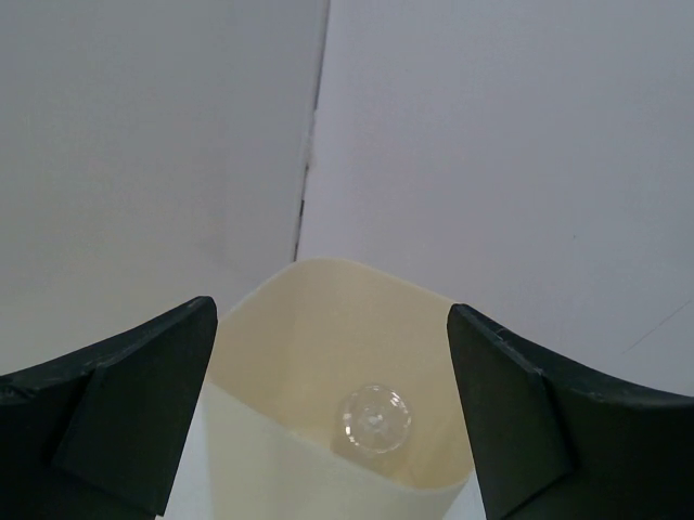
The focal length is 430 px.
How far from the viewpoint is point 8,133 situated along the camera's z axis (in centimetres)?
31.6

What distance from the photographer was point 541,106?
44.7cm

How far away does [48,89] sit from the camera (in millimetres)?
325

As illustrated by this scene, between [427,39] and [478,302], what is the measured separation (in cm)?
33.2

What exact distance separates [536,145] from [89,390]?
486 millimetres

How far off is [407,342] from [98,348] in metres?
0.35

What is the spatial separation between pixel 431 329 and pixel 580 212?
0.22 meters

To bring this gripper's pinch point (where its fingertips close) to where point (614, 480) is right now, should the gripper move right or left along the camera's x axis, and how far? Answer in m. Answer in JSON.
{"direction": "right", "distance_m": 0.044}

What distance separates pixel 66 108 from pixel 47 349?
237 mm

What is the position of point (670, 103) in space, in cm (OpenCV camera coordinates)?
(29.5, -14.7, 38.4)

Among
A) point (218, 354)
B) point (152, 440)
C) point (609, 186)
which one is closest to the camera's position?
point (152, 440)

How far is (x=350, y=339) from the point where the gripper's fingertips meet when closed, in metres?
0.30

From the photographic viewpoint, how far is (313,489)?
25.2 cm

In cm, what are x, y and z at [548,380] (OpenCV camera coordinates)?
(3.8, 2.2, 7.9)

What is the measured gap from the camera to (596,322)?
491 millimetres

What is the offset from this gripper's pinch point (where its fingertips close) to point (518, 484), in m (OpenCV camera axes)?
(0.042, 0.029, -0.062)

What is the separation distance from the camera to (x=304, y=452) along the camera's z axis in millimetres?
241

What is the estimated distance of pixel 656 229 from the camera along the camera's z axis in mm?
426

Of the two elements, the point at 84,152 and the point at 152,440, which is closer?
the point at 152,440

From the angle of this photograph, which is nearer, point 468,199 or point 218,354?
point 218,354

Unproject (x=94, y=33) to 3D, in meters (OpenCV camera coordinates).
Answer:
(-0.201, -0.185, 0.336)

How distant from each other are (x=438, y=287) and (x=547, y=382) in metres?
0.53

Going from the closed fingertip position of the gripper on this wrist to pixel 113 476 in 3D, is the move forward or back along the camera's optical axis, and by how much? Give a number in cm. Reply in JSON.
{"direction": "back", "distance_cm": 6.2}

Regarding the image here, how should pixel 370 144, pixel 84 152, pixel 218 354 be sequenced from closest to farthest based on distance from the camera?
1. pixel 218 354
2. pixel 84 152
3. pixel 370 144

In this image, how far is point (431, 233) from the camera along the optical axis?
0.57 metres

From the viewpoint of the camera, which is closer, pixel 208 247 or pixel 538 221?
pixel 538 221

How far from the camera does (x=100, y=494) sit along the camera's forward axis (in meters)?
0.08
